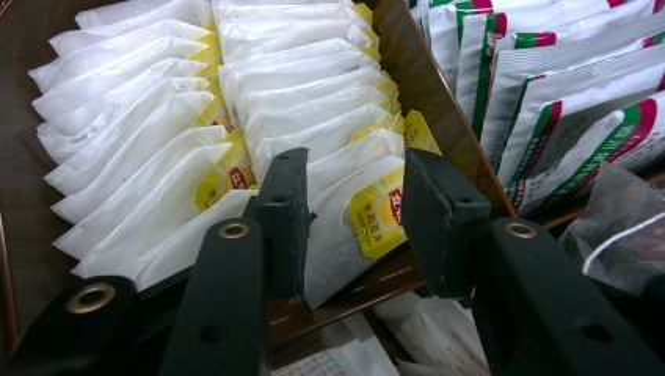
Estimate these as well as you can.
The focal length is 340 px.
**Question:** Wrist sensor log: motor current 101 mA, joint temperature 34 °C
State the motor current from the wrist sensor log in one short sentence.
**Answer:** The motor current is 101 mA.

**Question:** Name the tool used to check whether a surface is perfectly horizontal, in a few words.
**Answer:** A spirit level

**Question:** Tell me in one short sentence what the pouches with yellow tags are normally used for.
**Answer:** They are normally steeped in hot water to make tea.

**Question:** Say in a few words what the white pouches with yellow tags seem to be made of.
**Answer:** Thin, paper-like material

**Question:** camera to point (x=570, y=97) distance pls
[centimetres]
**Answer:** Roughly 11 cm

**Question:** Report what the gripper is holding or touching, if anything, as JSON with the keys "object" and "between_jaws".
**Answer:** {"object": "white tea bag with a yellow tag", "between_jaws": true}

